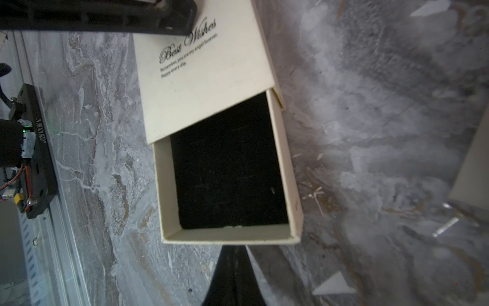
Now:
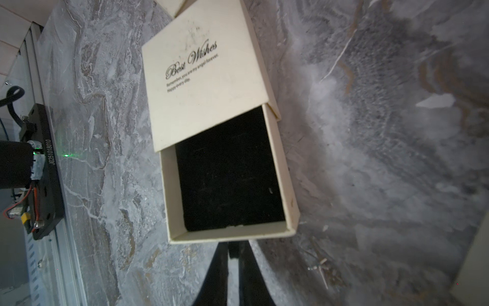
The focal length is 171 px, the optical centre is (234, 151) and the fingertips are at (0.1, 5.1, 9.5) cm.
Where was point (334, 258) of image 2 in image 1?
[330, 185]
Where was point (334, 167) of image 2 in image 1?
[327, 93]
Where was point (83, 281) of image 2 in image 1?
[78, 252]
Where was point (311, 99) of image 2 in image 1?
[302, 29]
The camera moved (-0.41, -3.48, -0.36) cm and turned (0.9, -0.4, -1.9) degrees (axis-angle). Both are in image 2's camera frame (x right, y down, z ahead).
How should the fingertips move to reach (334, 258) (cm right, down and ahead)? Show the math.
In image 1: (330, 185)
Lens distortion: small
With the camera's turn undone = (330, 185) rotated by (-0.9, 0.4, 1.9) degrees = (331, 191)
Disparity in y = 191 − 258 = -67 px
Pixels from centre = 191 − 151 = 40 px
Depth = (focal length × move down − pixels from centre × move ahead) / disparity = (171 × (-3.48) − 40 × (-0.36)) / (-67) = (-595.08 − (-14.4)) / (-67) = -580.68 / (-67) = 8.7 cm
Right of the camera ≈ 5.1 cm
Down from the camera ≈ 5.1 cm
From the fingertips = (right, down, depth) − fingertips = (5.1, 5.1, 8.7) − (0.1, 5.1, 9.5) = (5.0, 0.0, -0.8) cm
Between the fingers? no
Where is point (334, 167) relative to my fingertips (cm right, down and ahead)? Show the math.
In image 1: (327, 93)
Lens distortion: small
With the camera's turn undone = (327, 93) rotated by (-0.9, 0.4, 1.9) degrees = (330, 99)
Disparity in y = 99 − 167 = -68 px
Pixels from centre = 99 − 151 = -52 px
Depth = (focal length × move down − pixels from centre × move ahead) / disparity = (171 × (-3.48) − (-52) × (-0.36)) / (-68) = (-595.08 − 18.72) / (-68) = -613.8 / (-68) = 9.0 cm
Right of the camera = (x − centre x) × depth / focal length = (334 − 234) × 9.0 / 171 = 5.3 cm
Down from the camera = (y − centre y) × depth / focal length = (167 − 151) × 9.0 / 171 = 0.8 cm
From the fingertips = (right, down, depth) − fingertips = (5.3, 0.8, 9.0) − (0.1, 5.1, 9.5) = (5.2, -4.3, -0.5) cm
Between the fingers? no
